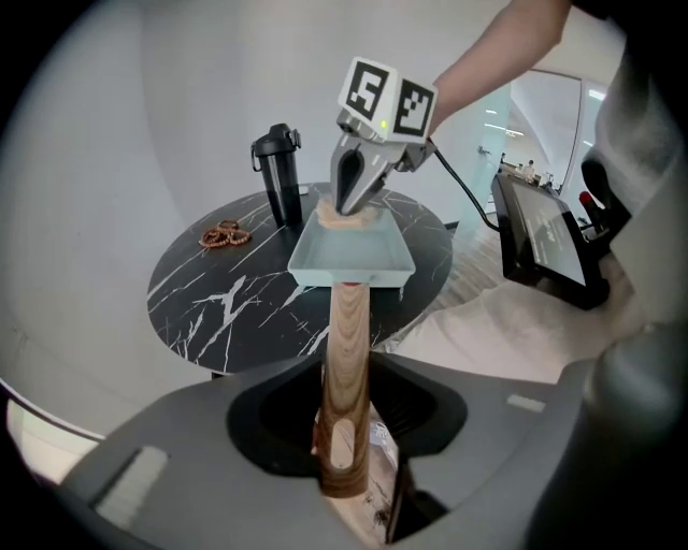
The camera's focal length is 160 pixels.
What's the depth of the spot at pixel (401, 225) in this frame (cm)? 35.0 cm
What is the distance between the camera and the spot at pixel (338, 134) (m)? 0.718 m
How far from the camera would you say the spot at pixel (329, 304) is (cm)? 20.0 cm
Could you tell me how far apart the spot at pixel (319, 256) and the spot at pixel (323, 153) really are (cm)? 80.1 cm
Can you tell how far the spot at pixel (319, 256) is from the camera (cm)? 26.9 cm
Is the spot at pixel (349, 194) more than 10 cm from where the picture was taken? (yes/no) Yes
